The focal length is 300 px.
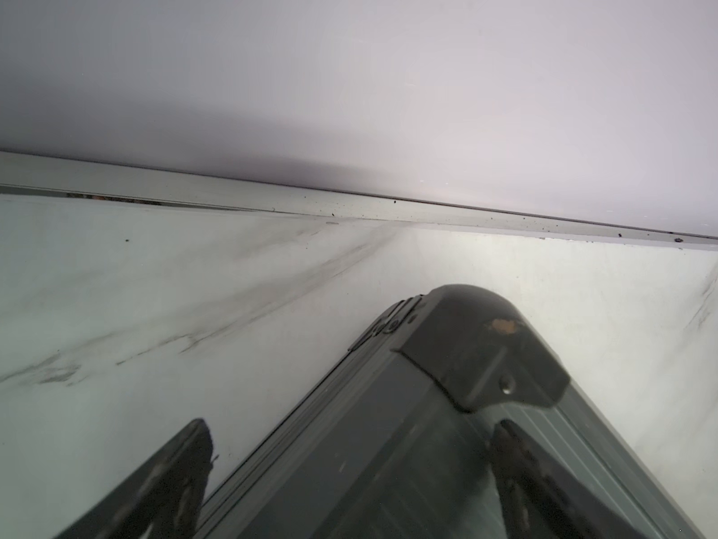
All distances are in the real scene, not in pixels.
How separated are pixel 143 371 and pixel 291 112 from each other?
0.510 ft

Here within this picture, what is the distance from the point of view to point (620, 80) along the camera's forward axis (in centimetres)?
15.9

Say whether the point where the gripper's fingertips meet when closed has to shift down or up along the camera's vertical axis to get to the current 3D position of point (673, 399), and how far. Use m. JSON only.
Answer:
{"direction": "down", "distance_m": 0.051}

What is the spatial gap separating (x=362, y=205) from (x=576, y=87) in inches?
5.50

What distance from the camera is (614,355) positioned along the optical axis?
0.807 feet

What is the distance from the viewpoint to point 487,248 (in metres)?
0.234

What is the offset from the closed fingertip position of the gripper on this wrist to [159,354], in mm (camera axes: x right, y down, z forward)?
(-105, -7, 64)

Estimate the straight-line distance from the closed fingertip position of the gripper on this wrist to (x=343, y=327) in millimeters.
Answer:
96

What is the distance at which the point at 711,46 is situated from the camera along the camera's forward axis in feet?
0.467

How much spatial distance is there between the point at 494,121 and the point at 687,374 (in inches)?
10.84

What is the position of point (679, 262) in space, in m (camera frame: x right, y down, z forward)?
(0.308, -0.007, 0.292)

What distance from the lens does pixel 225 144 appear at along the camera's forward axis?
0.630 ft

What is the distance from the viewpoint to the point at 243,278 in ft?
0.590

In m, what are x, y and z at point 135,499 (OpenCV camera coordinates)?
(-0.048, 0.046, 0.065)

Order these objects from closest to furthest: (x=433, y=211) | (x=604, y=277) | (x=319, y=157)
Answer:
(x=319, y=157) → (x=433, y=211) → (x=604, y=277)

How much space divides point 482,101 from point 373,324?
138 mm

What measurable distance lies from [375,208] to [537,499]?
183 millimetres

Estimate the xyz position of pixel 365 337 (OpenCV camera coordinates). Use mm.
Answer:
(4, 39, 187)

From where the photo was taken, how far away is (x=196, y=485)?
3.43 inches

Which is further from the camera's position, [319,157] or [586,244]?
[586,244]

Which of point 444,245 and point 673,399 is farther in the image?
point 673,399

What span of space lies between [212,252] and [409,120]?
0.140 meters

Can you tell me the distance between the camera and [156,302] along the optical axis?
0.165m

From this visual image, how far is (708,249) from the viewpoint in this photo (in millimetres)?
308

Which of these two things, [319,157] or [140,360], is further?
[319,157]

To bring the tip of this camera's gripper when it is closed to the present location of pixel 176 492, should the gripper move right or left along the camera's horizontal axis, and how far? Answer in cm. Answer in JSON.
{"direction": "left", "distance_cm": 4.6}

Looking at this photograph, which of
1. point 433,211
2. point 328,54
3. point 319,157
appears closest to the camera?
point 328,54
